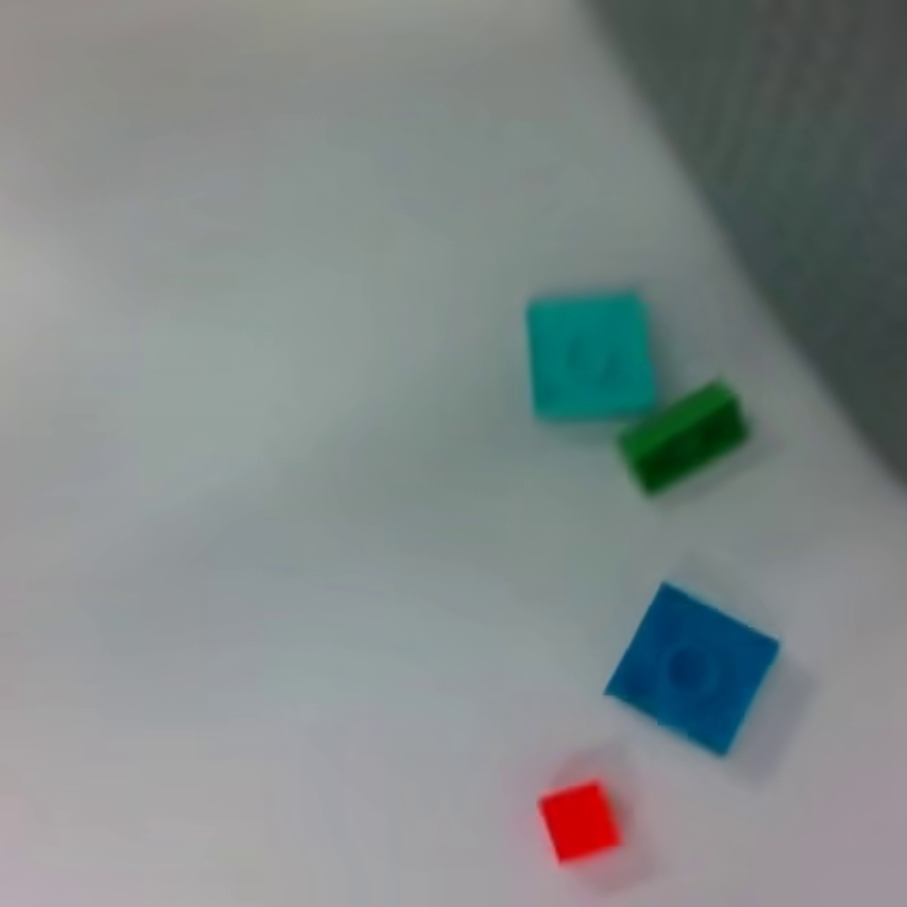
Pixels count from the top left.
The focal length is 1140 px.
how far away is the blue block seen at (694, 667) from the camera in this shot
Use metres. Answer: 0.281 m
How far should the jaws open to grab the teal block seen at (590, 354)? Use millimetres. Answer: 32 mm
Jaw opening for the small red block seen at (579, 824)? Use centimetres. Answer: 1.7 cm
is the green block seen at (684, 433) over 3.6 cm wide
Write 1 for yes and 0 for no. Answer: 0
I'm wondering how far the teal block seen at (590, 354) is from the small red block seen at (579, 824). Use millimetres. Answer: 120 mm
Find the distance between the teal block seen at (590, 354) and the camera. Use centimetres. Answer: 30.7 cm
